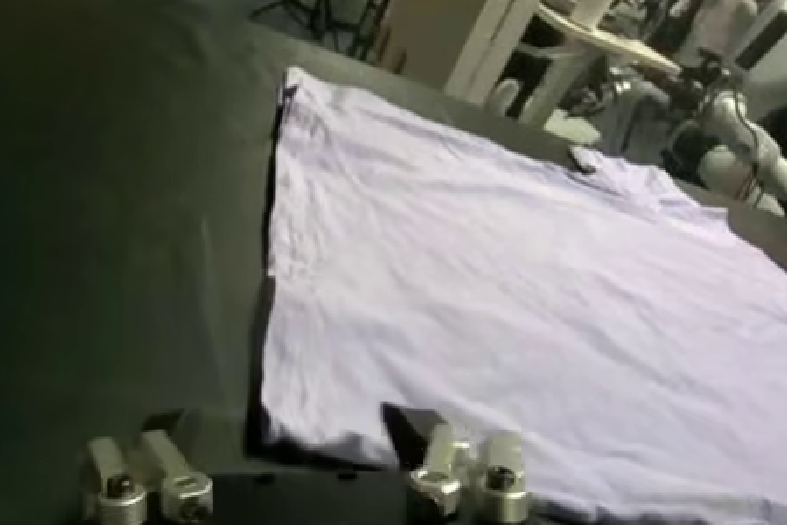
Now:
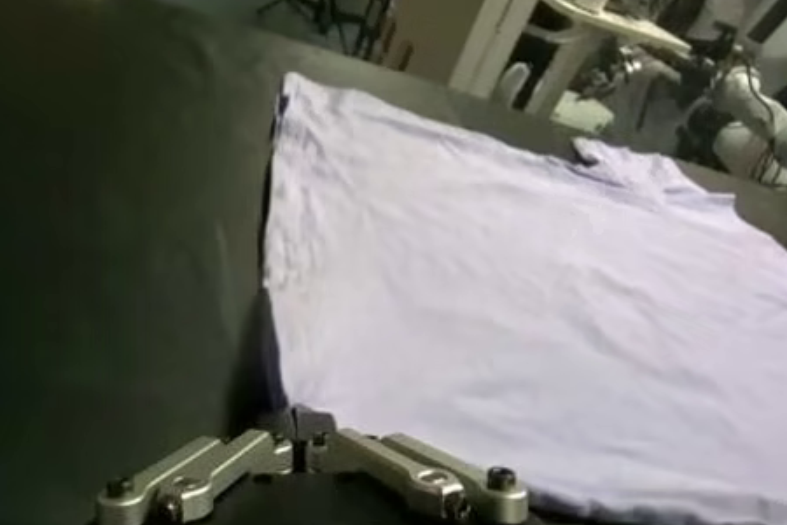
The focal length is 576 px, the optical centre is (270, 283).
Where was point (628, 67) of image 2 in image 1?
[618, 87]
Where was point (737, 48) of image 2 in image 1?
[725, 72]
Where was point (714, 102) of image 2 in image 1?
[701, 125]
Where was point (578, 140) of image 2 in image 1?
[575, 149]
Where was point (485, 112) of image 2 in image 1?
[483, 118]
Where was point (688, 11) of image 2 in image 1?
[675, 35]
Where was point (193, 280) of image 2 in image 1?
[174, 274]
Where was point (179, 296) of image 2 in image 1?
[158, 290]
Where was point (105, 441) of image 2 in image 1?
[68, 446]
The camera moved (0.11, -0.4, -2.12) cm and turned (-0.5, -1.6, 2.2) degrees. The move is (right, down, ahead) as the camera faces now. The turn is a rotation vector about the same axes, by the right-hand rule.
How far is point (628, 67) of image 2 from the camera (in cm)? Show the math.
In image 1: (618, 87)
Lens distortion: small
Without the rotation = (618, 87) rotated by (0.5, 1.6, -2.2) degrees = (633, 64)
Parallax in x = 633 - 628 = 5 px, too small to triangulate
Estimated depth ≈ 204.7 cm
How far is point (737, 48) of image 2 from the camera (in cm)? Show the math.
In image 1: (725, 72)
Lens distortion: small
Without the rotation = (725, 72) rotated by (0.5, 1.6, -2.2) degrees = (744, 43)
Parallax in x = 744 - 737 = 7 px, too small to triangulate
Estimated depth ≈ 149.7 cm
